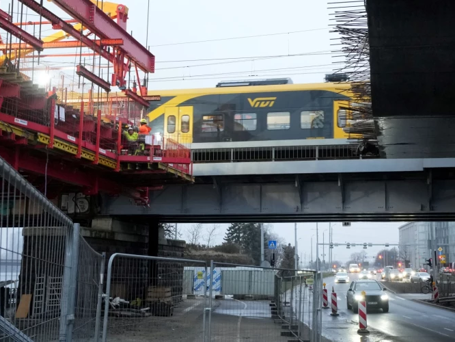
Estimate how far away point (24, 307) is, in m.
4.535
